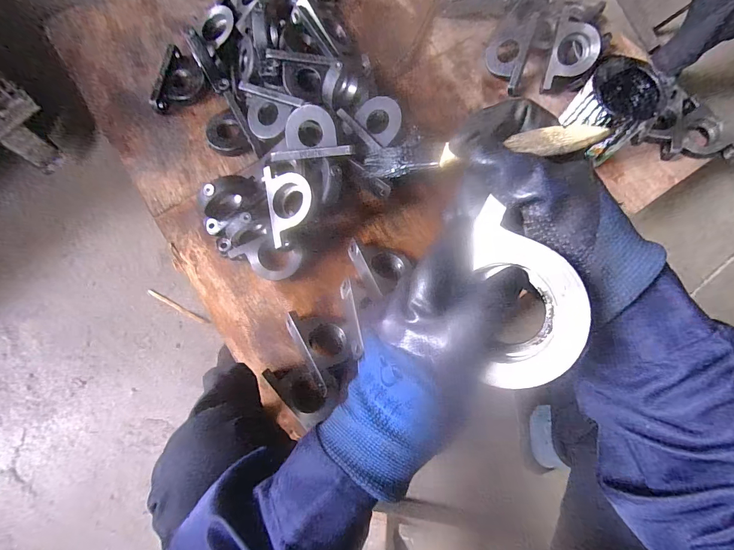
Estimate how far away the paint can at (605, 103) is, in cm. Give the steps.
Opposite edges: (585, 150), (661, 82)
Real span ≈ 18.5 cm
Span in the image = √((661 - 585)² + (150 - 82)²) = 102 px
Focal length ≈ 360 px
Depth = focal length × real span / span in the image = 360 × 18.5 / 102 = 65.3 cm
